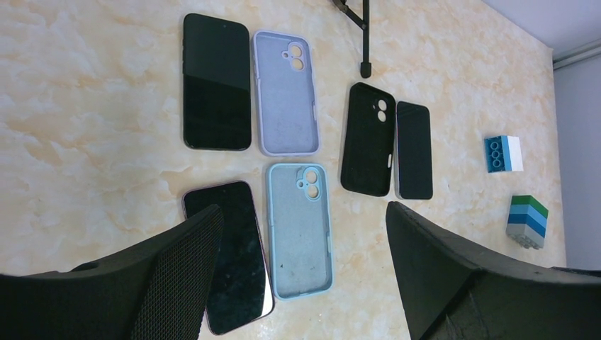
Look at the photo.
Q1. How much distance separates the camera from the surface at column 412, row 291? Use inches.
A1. 4.4 inches.

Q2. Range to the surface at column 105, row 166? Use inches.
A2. 10.9 inches.

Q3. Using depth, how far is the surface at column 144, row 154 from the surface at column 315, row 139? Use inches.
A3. 7.5 inches.

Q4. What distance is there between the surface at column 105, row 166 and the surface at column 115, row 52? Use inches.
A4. 4.4 inches.

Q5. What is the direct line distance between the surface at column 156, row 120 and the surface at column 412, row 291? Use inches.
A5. 11.2 inches.

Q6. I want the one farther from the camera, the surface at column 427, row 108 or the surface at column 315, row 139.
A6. The surface at column 427, row 108.

